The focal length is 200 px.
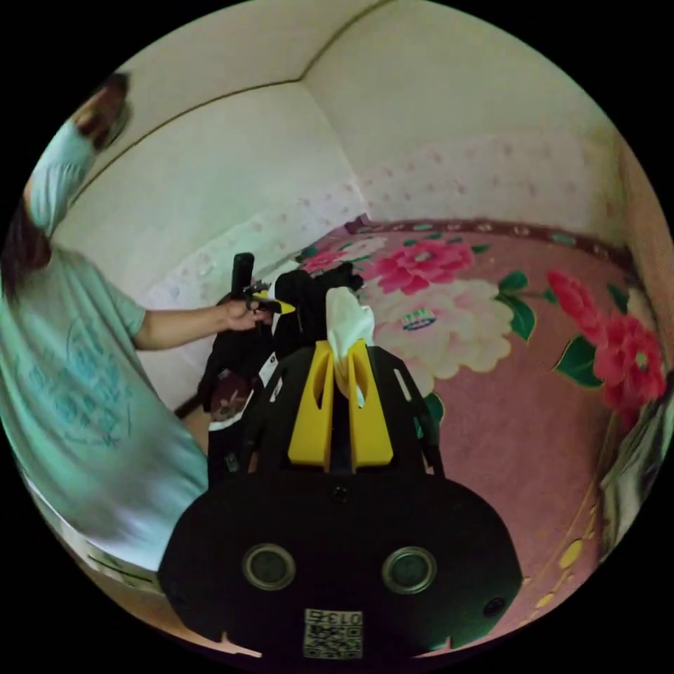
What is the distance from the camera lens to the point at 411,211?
1374mm

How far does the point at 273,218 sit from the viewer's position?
1505 mm

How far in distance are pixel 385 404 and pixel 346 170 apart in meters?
2.211

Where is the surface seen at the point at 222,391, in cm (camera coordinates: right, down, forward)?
(-43.3, 19.1, 65.5)

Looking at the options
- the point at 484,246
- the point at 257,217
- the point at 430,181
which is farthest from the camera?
the point at 257,217

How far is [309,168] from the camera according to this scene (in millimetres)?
1394

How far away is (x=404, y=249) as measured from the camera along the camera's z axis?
100.0 cm

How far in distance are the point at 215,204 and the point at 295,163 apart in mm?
800

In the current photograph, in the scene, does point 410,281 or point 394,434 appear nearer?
point 394,434

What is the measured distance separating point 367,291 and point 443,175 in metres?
1.104

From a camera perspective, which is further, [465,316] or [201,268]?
[201,268]

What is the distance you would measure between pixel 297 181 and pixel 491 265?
67.04 inches

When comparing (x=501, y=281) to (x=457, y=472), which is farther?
(x=501, y=281)

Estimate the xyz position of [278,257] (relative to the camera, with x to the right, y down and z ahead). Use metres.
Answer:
(-0.542, -0.761, 1.676)

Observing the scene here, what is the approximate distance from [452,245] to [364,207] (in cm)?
131.5

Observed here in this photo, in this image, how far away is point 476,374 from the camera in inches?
13.97

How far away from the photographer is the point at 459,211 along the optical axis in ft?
3.417

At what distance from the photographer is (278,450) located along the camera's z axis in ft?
0.198

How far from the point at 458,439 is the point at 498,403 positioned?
4.30 inches

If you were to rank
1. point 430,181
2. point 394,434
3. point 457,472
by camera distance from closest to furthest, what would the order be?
point 394,434 → point 457,472 → point 430,181

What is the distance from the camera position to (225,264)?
150.9 cm

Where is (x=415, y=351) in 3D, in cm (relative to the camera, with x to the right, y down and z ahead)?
(19.6, 2.8, 47.4)

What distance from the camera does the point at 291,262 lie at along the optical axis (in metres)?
1.653
